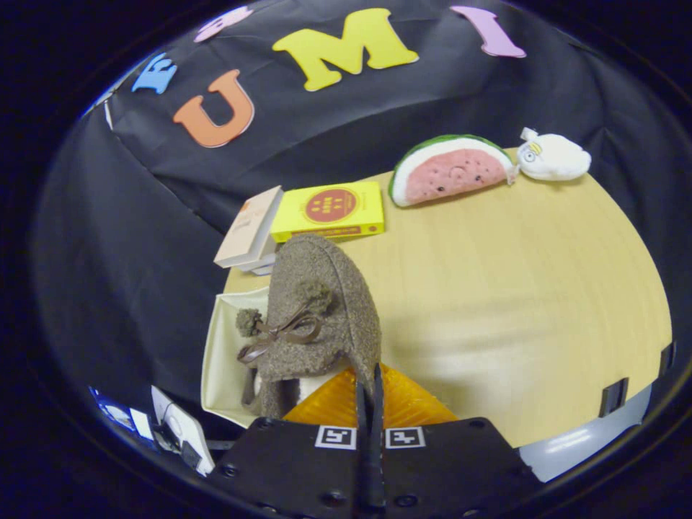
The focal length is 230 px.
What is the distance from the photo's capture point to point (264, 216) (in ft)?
1.987

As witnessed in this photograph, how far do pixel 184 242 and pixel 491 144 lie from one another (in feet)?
3.909

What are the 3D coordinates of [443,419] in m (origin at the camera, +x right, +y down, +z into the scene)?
(0.038, 0.078, 0.068)

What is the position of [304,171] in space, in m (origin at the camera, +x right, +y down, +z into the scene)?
(-0.162, -0.371, 0.794)

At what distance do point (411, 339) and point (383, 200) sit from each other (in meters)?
0.423

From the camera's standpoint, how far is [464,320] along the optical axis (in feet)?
1.054

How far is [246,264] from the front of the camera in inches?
23.58

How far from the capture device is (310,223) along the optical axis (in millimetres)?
531

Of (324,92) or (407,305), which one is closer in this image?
(407,305)

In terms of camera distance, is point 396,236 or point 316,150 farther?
point 316,150

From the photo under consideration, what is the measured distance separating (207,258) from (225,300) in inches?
27.44

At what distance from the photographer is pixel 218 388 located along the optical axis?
327mm

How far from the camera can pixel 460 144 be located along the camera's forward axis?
394mm

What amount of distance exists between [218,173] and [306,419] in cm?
100.4

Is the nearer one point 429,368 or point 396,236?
point 429,368

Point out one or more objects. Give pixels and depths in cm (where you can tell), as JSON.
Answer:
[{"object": "watermelon plush", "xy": [450, 169], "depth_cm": 41.8}, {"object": "wooden table", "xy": [524, 289], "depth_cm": 29.6}, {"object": "yellow book", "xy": [329, 210], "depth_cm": 54.5}, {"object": "cream storage box", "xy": [222, 361], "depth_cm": 36.5}, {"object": "white plush", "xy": [553, 157], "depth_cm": 30.3}, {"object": "brown fuzzy shoe", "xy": [323, 317]}]

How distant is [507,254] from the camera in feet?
1.148

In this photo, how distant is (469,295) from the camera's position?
0.344 metres
